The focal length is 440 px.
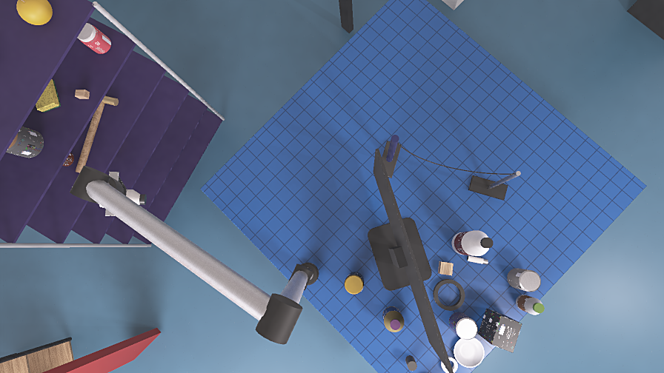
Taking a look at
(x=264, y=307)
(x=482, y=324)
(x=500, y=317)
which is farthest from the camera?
(x=482, y=324)

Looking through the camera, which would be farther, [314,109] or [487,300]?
[314,109]

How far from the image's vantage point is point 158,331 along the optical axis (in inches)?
83.17

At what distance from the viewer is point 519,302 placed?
1409 mm

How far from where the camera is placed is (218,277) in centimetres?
76.1

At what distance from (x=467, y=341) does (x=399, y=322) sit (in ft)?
0.927

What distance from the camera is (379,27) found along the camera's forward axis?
5.287 ft

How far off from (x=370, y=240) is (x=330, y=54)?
1167mm

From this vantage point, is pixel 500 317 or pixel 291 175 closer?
pixel 500 317

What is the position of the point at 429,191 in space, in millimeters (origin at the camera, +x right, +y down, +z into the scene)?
(338, 17, 1516)

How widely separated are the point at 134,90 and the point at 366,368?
61.34 inches

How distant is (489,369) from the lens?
2.000 metres

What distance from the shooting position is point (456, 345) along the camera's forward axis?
142.5 centimetres

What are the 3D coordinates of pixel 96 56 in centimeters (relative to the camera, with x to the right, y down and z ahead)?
(-75.3, -41.6, 140.0)

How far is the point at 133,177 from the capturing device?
1.789m

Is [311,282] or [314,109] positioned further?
[314,109]

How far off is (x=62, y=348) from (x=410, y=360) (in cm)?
176.8

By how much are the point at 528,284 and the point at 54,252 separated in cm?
220.7

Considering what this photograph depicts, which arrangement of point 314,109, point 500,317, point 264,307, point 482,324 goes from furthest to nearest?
point 314,109 > point 482,324 > point 500,317 > point 264,307

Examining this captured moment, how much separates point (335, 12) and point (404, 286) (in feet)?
4.959

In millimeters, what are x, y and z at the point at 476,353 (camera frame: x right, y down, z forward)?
(471, 546, 1429)

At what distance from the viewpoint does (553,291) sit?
202.4cm

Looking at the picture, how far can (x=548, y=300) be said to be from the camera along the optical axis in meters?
2.021
